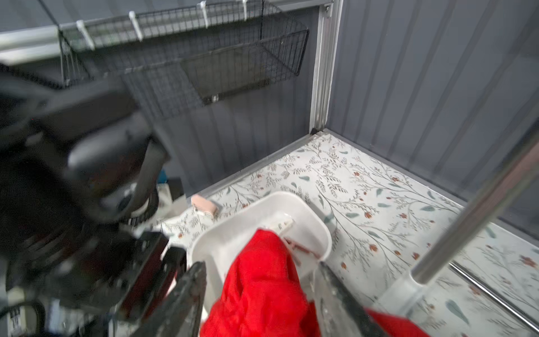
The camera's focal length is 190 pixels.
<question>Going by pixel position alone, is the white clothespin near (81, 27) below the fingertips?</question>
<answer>No.</answer>
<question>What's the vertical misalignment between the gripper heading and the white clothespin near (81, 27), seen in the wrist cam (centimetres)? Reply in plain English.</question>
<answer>Just 13.7 cm up.</answer>
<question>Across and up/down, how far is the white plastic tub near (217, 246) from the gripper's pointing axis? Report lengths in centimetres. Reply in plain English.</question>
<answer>Shift 9.2 cm left and 22.5 cm down.</answer>
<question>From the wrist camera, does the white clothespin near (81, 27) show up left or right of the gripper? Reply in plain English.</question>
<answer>Left, that's it.</answer>
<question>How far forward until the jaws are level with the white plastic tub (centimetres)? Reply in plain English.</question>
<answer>About 21.6 cm, forward only.</answer>
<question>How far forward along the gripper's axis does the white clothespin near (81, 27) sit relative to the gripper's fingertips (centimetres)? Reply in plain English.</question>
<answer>Estimated 28.7 cm.</answer>
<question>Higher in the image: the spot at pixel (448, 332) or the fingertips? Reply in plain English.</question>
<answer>In the image, the fingertips appear higher than the spot at pixel (448, 332).</answer>
